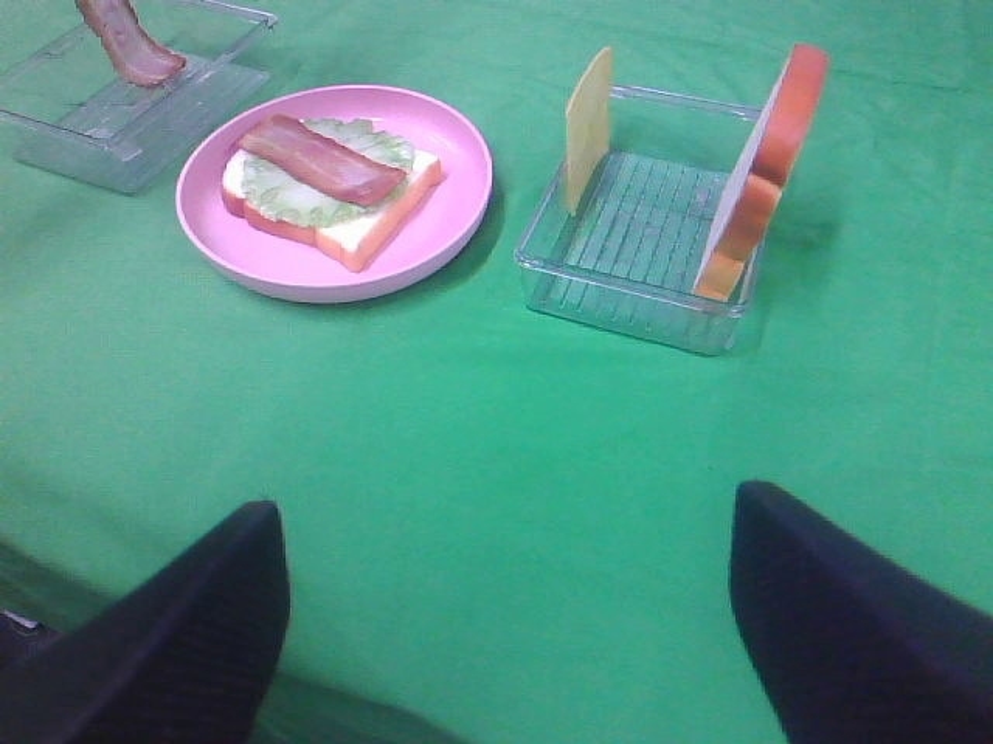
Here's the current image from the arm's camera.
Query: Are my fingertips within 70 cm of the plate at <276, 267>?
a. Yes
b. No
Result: a
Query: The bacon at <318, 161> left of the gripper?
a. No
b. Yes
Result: b
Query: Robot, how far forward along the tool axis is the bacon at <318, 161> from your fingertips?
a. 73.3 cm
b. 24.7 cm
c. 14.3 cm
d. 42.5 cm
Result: d
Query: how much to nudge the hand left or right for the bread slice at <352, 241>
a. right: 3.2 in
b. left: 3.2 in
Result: b
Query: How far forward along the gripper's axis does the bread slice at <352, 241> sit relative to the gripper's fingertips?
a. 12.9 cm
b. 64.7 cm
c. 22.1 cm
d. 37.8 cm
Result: d
